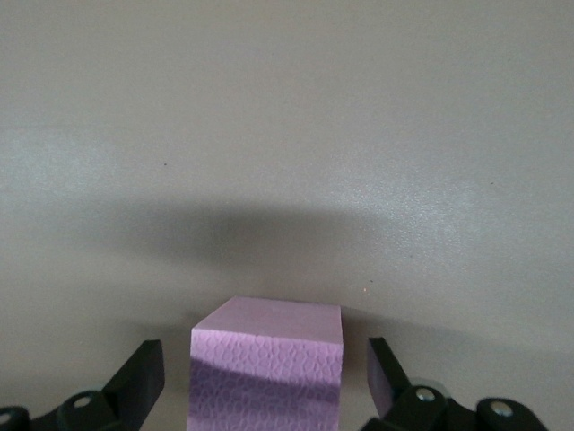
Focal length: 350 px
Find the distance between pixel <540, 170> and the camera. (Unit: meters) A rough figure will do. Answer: approximately 0.18 meters
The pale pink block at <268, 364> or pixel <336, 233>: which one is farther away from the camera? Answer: pixel <336, 233>
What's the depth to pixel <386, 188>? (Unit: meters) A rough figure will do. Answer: approximately 0.19 meters
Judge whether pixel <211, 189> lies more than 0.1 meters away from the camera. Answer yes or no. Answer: yes
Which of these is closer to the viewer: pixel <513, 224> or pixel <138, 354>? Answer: pixel <138, 354>
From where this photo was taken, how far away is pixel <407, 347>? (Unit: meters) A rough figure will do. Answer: approximately 0.19 meters
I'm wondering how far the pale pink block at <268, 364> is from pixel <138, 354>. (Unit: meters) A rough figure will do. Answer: approximately 0.05 meters
